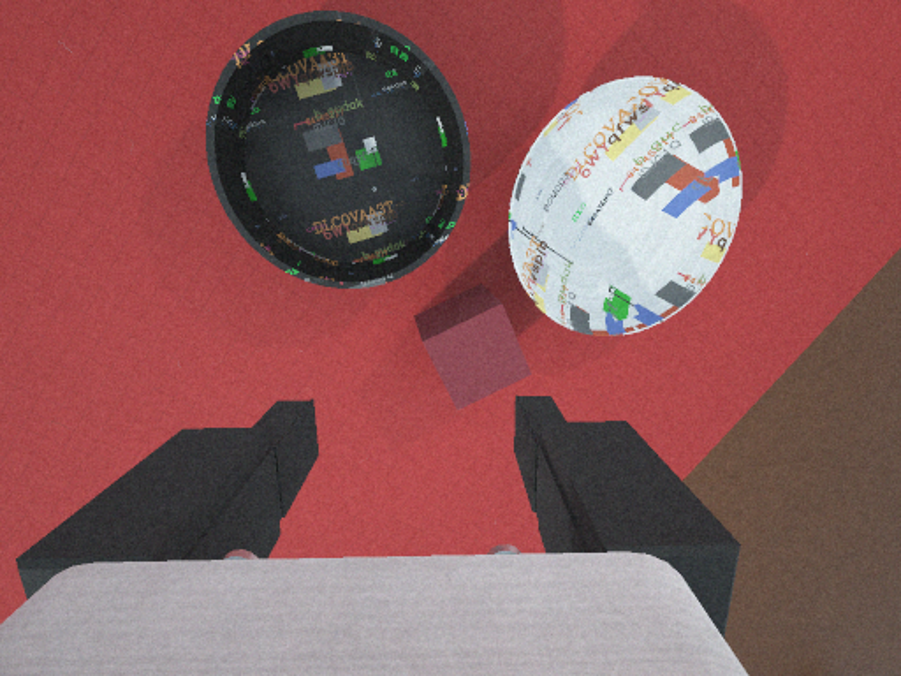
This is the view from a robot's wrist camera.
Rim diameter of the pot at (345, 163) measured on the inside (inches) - 4.1 inches
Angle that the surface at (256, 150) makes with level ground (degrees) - 0°
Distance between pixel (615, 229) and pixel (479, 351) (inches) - 4.7 inches
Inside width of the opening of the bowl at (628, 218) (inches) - 5.1 inches
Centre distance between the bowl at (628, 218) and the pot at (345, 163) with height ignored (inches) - 5.8 inches
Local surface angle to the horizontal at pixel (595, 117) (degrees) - 43°
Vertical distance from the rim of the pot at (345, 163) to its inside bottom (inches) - 1.6 inches
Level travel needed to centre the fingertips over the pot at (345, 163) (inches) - 3.1 inches
